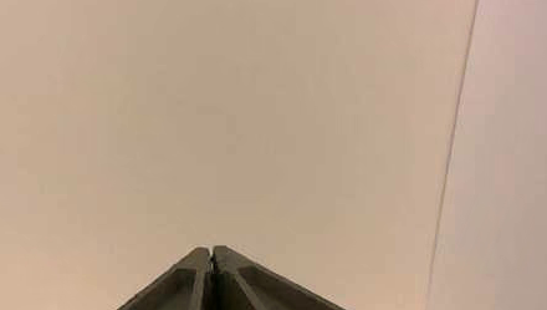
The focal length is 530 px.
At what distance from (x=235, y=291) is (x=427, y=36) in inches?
14.32

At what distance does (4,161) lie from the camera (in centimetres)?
41.2

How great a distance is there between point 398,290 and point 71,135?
323 mm

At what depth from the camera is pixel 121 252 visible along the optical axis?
454mm

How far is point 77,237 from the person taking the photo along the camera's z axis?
445 mm

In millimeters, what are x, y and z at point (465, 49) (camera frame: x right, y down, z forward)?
(145, -81, 440)

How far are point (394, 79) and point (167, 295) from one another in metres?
0.365

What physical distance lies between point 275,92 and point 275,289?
1.072 ft

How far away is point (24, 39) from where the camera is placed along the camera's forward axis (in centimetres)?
38.2

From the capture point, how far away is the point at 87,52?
1.289 feet

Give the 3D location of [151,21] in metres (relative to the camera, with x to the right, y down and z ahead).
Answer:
(-0.093, -0.101, 0.392)

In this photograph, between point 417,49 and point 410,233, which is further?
point 410,233

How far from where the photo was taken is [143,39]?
39.6cm

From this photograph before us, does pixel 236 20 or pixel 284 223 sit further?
pixel 284 223

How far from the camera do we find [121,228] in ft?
1.466

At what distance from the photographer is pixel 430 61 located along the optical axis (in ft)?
1.436

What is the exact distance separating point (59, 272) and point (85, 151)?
0.399 ft

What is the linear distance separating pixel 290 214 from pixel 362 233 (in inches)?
2.63

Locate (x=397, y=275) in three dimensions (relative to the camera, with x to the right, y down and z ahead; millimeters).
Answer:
(108, 109, 497)

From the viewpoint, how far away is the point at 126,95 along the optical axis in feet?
1.340
